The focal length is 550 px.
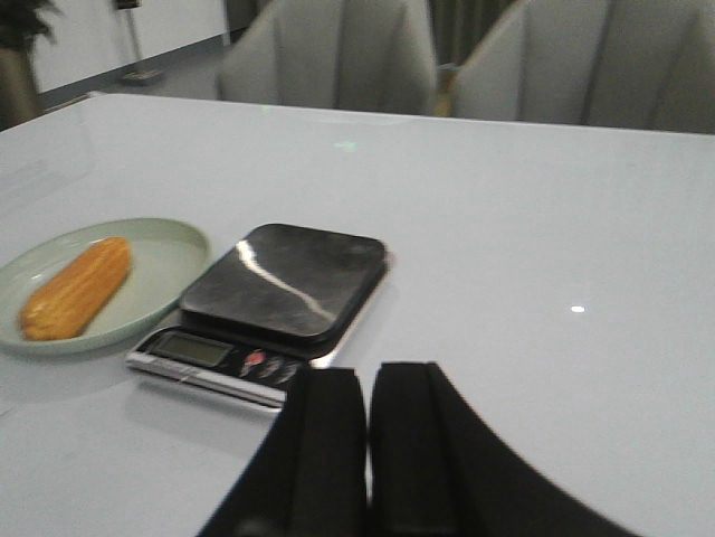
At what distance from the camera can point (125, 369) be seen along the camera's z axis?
0.43m

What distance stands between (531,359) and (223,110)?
77.6 centimetres

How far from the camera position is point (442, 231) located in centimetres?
57.9

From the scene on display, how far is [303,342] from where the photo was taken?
0.39 meters

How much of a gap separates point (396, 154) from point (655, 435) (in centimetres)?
50.9

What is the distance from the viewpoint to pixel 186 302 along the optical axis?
431 mm

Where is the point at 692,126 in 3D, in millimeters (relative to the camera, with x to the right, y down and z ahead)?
(552, -209, 906)

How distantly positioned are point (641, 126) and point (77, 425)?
1001 millimetres

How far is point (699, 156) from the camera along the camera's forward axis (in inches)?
27.55

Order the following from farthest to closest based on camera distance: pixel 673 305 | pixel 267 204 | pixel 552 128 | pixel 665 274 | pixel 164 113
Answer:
pixel 164 113, pixel 552 128, pixel 267 204, pixel 665 274, pixel 673 305

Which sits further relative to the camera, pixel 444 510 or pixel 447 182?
pixel 447 182

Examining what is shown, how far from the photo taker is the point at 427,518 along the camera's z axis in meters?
0.07

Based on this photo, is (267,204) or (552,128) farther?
(552,128)

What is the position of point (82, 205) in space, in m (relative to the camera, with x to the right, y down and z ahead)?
(-0.338, -0.062, 0.688)

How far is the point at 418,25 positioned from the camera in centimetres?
109.4

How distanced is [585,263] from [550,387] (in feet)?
0.56

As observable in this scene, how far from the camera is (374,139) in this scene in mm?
825

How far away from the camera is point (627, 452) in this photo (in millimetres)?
337

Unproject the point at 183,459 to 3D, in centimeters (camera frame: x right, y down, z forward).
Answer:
(-10.8, 12.9, 35.2)

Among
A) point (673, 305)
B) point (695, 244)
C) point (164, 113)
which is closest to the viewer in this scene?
point (673, 305)

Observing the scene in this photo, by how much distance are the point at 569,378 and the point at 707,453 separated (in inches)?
3.54

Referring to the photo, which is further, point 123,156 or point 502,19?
point 502,19

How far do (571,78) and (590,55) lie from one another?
51 millimetres
